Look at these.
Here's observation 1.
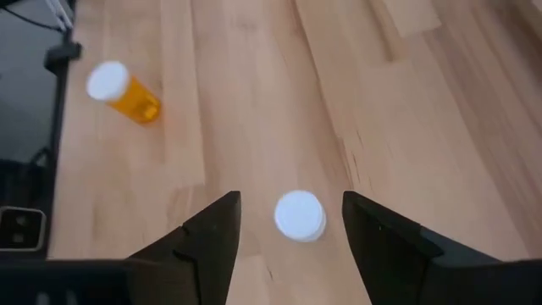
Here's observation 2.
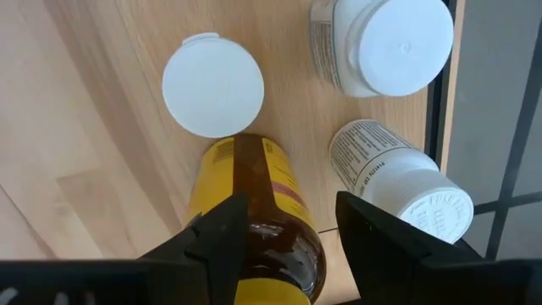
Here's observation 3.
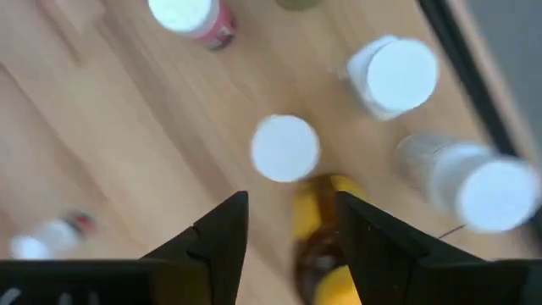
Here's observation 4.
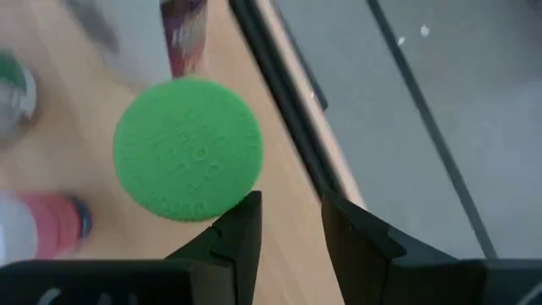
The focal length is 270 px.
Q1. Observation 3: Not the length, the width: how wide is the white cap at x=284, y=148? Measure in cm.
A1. The real-world width of the white cap at x=284, y=148 is close to 4.5 cm.

